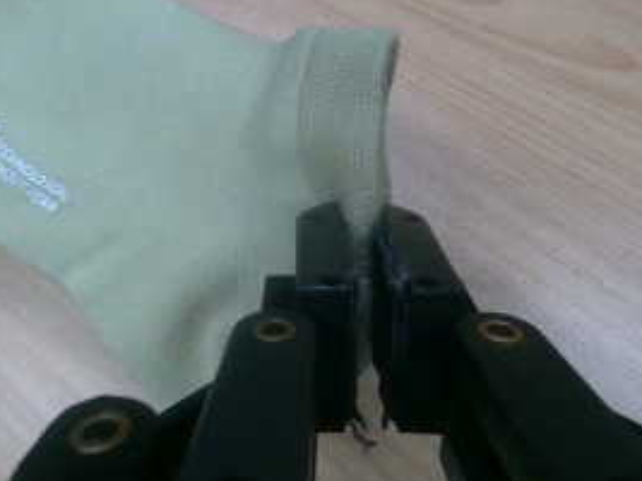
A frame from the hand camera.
Query: Identify the one closer to the camera: the ribbed cuff at column 349, row 104 or the sock at column 97, row 140.
Result: the ribbed cuff
Query: Guess how far pixel column 597, row 92 is from the lens.
Result: about 173 millimeters
Query: What distance separates pixel column 400, row 224 from the camera?
Result: about 92 millimeters
